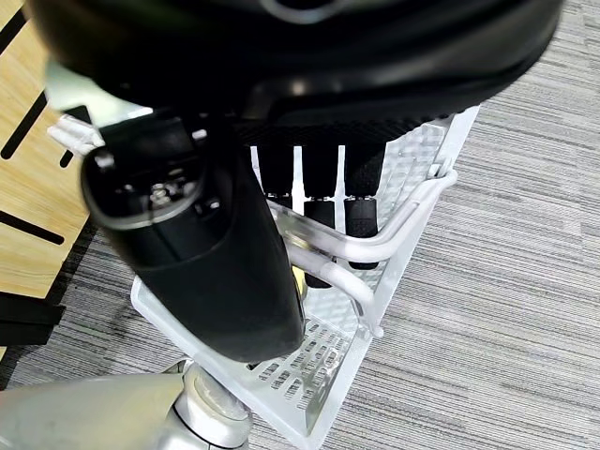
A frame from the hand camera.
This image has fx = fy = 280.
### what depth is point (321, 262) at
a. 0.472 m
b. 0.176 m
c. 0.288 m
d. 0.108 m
d. 0.108 m

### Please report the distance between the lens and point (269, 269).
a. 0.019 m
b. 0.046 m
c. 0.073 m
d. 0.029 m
c. 0.073 m

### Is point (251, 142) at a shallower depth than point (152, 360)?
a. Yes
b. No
a. Yes

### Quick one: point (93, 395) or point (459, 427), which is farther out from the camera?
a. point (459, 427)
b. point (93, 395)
a. point (459, 427)

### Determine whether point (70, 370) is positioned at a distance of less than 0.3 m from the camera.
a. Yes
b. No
b. No

